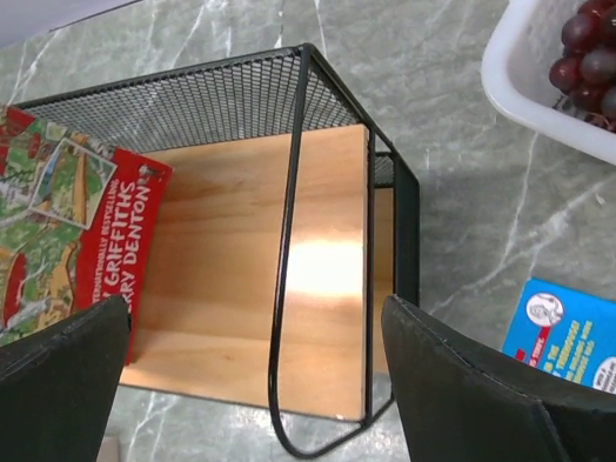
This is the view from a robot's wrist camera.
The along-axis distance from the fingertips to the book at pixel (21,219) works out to 6.5 cm.
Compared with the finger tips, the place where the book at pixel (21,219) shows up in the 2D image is higher.
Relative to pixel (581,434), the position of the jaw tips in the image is higher.
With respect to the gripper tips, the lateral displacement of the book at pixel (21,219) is 11.0 cm to the left.
